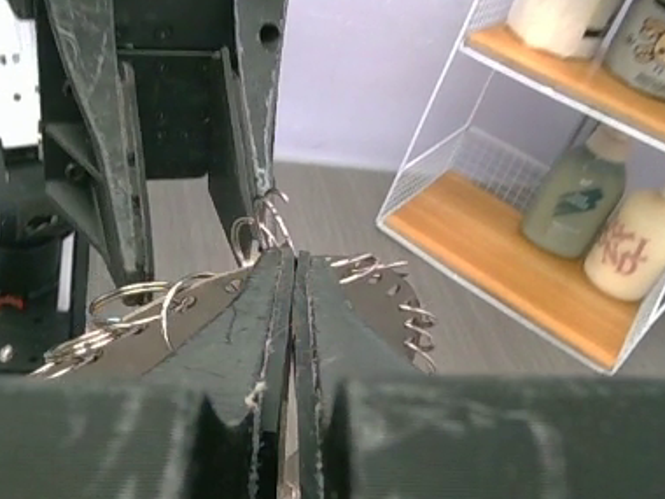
Of pixel (452, 261) and pixel (119, 49), the shallower in depth is pixel (119, 49).
Of pixel (331, 163) and pixel (146, 274), the shallower in depth is pixel (146, 274).
Of pixel (62, 195) and pixel (349, 202), the shallower in depth is pixel (62, 195).
The scene depth at pixel (578, 230) is 82 cm.
